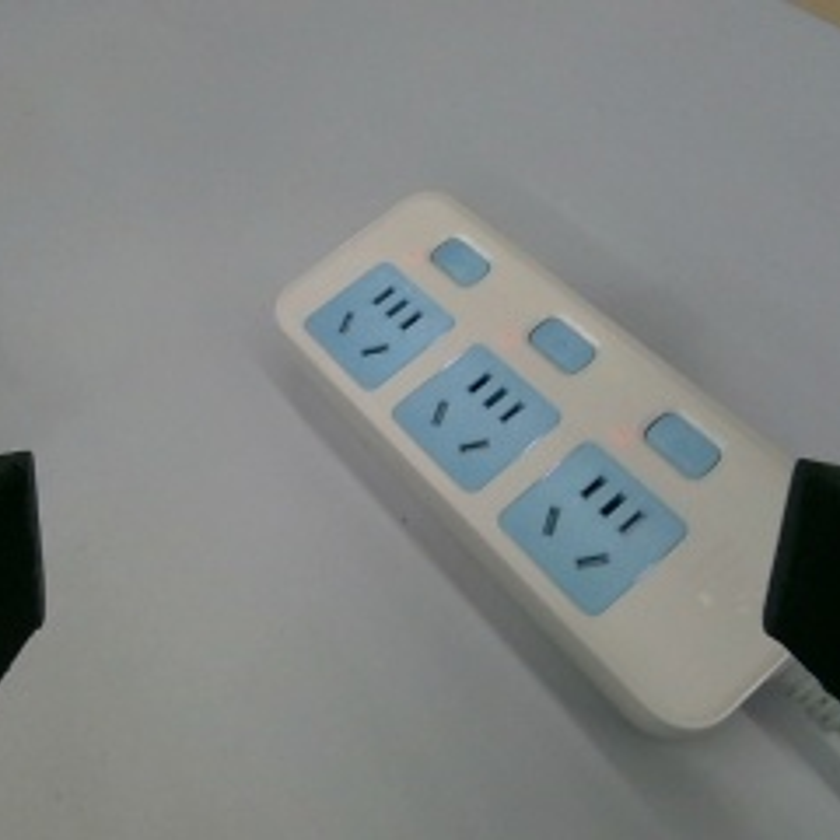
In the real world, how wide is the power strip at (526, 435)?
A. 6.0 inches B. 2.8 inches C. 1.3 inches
B

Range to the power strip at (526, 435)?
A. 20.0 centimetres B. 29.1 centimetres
A

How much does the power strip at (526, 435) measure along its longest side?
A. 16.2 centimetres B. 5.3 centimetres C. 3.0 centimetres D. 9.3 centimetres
A

